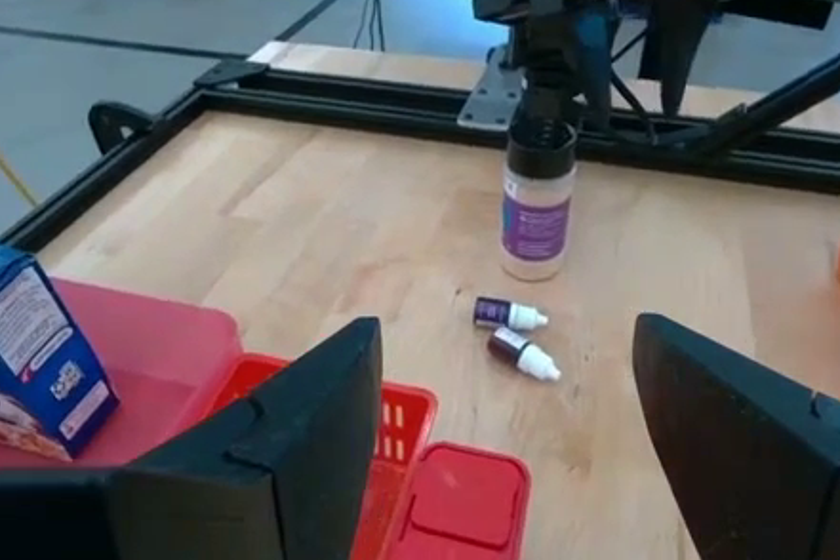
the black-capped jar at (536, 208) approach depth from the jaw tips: 293 millimetres
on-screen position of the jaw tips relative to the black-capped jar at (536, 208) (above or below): Below
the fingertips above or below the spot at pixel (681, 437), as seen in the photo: Above
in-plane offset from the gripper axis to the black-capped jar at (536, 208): Right: 48 millimetres, down: 72 millimetres
